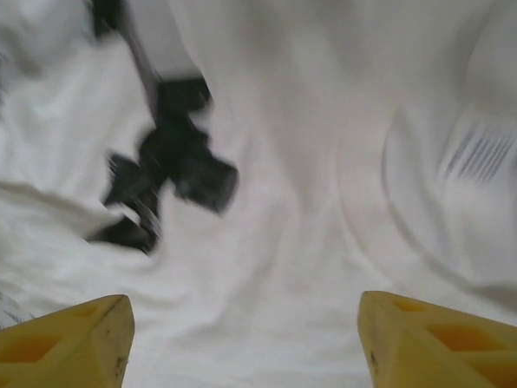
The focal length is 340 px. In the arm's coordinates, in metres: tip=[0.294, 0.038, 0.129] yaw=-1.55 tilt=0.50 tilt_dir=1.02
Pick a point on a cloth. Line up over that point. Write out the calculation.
Cloth: at (309, 233)
Going straight down, the gripper lands at: (326, 208)
Gap right in the image ≈ -0.009 m
Gap up in the image ≈ -0.016 m
Image right, in the arm's axes = (cos(yaw), sin(yaw)) = (cos(-1.55), sin(-1.55)) = (0.021, -1.000)
Image up, in the arm's axes = (-sin(yaw), cos(yaw)) = (1.000, 0.021)
Move = gap right × image right + gap up × image up = -0.009 × (0.021, -1.000) + (-0.016) × (1.000, 0.021) = (-0.016, 0.009) m
Goal = tip + move = (0.294, 0.038) + (-0.016, 0.009) = (0.278, 0.047) m
Distance to move = √((-0.016)² + 0.009²) = 0.018 m
Lined up to begin with (within 0.02 m)? 0.018 < 0.02, so yes
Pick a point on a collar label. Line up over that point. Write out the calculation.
Collar label: at (478, 154)
Going straight down, the gripper lands at: (326, 208)
Gap right in the image ≈ 0.072 m
Gap up in the image ≈ 0.034 m
Image right, in the arm's axes = (cos(yaw), sin(yaw)) = (cos(-1.55), sin(-1.55)) = (0.021, -1.000)
Image up, in the arm's axes = (-sin(yaw), cos(yaw)) = (1.000, 0.021)
Move = gap right × image right + gap up × image up = 0.072 × (0.021, -1.000) + 0.034 × (1.000, 0.021) = (0.036, -0.071) m
Goal = tip + move = (0.294, 0.038) + (0.036, -0.071) = (0.330, -0.033) m
Distance to move = √(0.036² + (-0.071)²) = 0.080 m
Lined up to begin with (within 0.02 m)? 0.080 ≥ 0.02, so no
